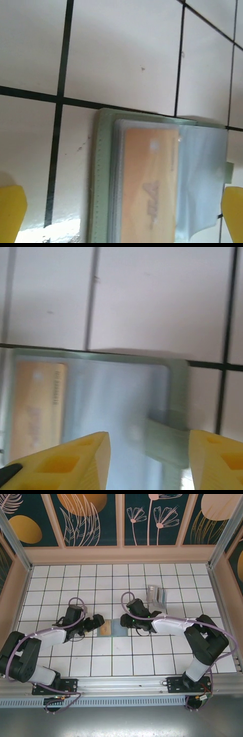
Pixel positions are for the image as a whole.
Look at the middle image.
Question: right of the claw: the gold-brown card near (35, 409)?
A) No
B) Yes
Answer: A) No

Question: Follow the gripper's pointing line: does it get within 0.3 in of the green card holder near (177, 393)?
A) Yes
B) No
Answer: B) No

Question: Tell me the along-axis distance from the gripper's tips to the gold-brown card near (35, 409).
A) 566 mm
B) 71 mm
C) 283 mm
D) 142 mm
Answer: B) 71 mm

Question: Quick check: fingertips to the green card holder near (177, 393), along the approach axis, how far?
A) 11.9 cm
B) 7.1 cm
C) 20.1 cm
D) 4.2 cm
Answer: D) 4.2 cm

